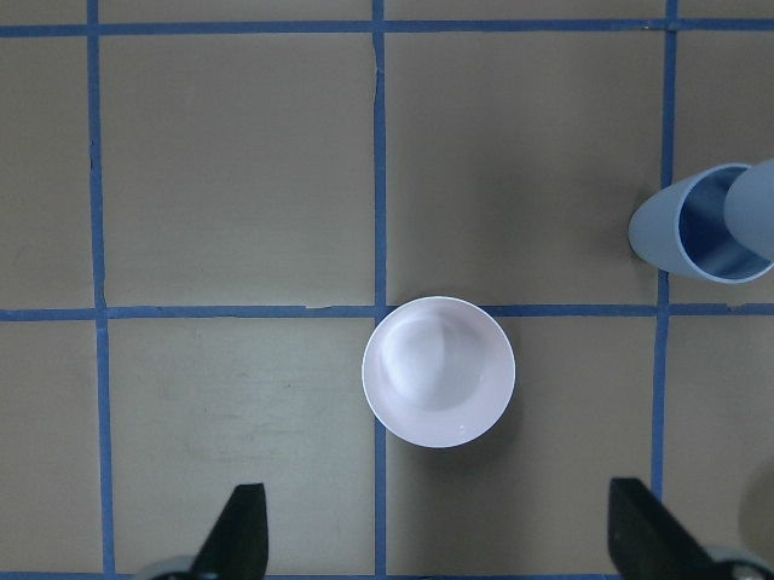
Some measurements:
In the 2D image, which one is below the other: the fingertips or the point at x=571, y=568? In the 2D image, the point at x=571, y=568 is below the fingertips.
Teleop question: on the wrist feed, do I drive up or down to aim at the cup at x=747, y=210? It has to go up to point at the cup at x=747, y=210.
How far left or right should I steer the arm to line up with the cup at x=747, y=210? Roughly 203 mm to the right for the cup at x=747, y=210.
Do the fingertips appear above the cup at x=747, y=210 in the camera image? No.
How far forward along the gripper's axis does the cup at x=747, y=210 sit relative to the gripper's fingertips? 191 mm along the approach axis.
